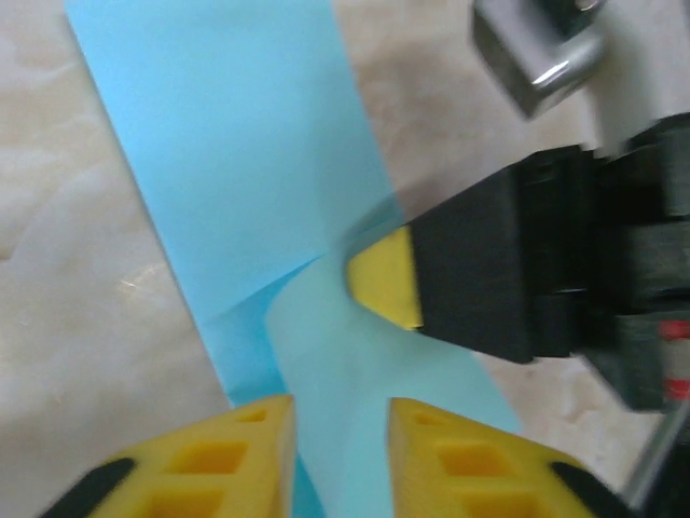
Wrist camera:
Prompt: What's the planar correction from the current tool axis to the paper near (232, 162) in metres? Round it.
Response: Left 0.04 m and up 0.04 m.

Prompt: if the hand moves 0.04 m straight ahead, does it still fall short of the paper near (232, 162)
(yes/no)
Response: Yes.

